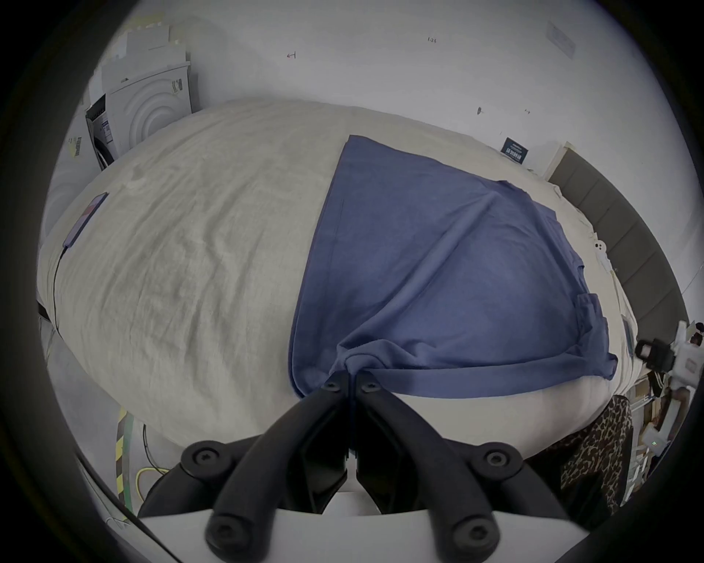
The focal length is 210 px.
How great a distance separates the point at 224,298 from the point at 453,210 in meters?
0.323

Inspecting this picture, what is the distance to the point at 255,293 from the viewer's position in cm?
16.9

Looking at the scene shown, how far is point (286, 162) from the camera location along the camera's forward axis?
11.63 inches

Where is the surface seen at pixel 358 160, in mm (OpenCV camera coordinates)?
(10, -213, 324)

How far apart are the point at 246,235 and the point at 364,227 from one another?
13.2cm

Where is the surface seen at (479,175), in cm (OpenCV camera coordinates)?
(32.8, -27.7, 42.8)

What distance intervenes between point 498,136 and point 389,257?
121.4 cm

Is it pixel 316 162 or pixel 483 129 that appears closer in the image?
pixel 316 162

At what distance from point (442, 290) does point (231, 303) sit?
20.4 centimetres

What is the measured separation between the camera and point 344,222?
0.233m

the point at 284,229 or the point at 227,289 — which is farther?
the point at 284,229

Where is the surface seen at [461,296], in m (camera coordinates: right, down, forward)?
(0.116, 0.016, 0.202)

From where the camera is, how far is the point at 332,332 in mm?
163

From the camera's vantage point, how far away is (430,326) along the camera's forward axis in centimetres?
17.9

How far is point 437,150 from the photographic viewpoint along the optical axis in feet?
1.533

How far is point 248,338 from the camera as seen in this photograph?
0.148 m

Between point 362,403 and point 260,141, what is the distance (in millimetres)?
476

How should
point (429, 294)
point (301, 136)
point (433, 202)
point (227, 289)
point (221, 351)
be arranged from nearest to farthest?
point (221, 351) → point (227, 289) → point (429, 294) → point (433, 202) → point (301, 136)

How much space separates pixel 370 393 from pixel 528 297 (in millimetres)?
279

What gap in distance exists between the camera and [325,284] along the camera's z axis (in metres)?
0.185

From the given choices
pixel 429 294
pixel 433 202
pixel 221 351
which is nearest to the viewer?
pixel 221 351

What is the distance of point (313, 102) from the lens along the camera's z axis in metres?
0.695

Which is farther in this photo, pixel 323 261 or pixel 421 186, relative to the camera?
pixel 421 186
